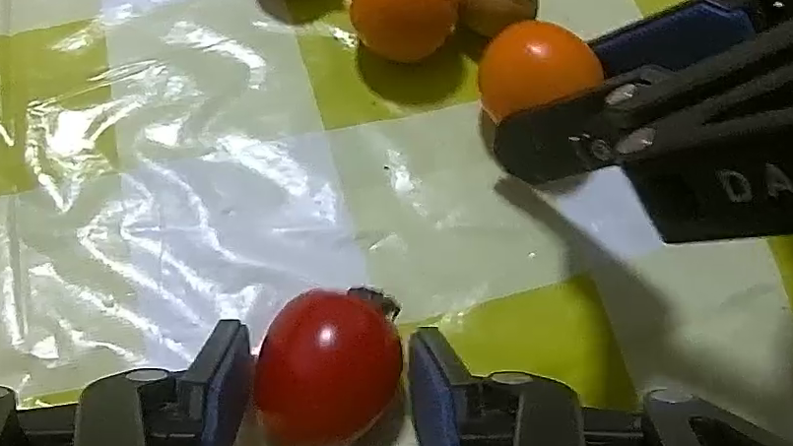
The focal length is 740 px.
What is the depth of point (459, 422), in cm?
10.5
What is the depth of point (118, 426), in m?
0.09
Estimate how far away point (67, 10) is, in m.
0.21
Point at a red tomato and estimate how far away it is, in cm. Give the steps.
Location: (327, 375)
Opposite edges: (256, 372), (400, 372)
Size in pixels = 400 − 256 = 144 px
Physical size ≈ 2.7 cm
Distance from the camera = focal length × physical size / size in pixels = 740 × 2.7 / 144 = 13.9 cm
